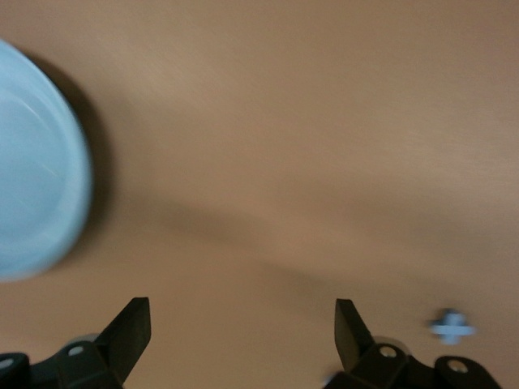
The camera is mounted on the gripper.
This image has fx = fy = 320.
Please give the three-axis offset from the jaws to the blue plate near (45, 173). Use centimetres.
17.4 centimetres left, 7.4 centimetres up, 10.7 centimetres forward
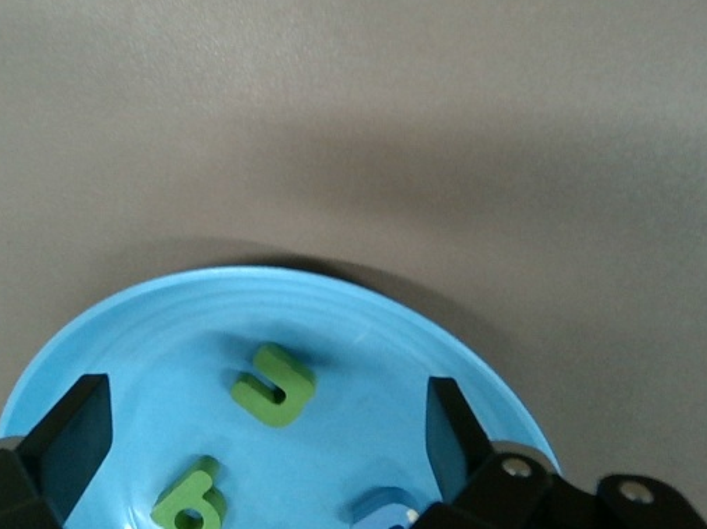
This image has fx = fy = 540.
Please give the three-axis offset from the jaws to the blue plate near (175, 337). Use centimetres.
3.4 centimetres left, 1.2 centimetres up, 2.8 centimetres forward
